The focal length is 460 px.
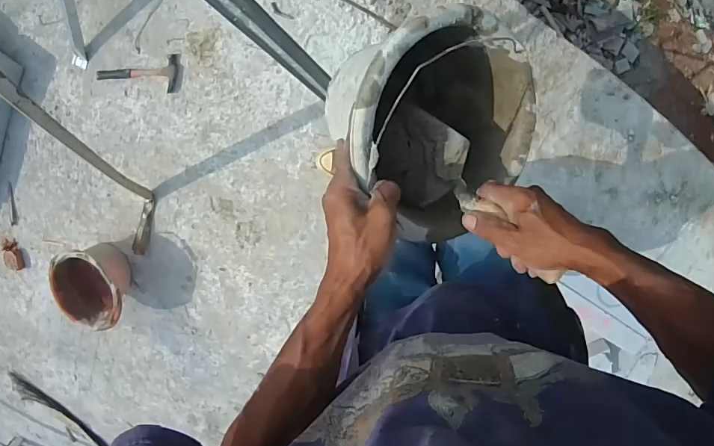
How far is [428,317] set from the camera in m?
0.55

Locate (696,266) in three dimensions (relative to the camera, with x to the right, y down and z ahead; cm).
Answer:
(134.2, 20.0, 145.7)

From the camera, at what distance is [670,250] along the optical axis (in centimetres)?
143.4

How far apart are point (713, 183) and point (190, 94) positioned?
70.28 inches

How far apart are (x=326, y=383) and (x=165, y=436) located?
0.15 meters

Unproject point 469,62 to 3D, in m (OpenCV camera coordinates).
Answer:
(0.139, -0.197, 0.530)

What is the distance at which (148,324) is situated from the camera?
158.4 centimetres

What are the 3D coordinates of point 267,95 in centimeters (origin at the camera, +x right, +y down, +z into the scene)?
(-25.1, -35.7, 124.2)

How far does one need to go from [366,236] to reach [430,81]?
27.9cm

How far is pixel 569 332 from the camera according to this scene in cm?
52.3

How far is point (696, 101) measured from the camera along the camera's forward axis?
5.91 metres

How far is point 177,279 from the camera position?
1503 mm

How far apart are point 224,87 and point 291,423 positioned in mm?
1080

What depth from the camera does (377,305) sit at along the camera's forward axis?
62.9 centimetres

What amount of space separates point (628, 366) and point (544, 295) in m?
1.34

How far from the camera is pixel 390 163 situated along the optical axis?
0.48 metres

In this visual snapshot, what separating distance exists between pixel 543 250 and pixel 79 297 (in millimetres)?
1540

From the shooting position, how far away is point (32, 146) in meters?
1.31
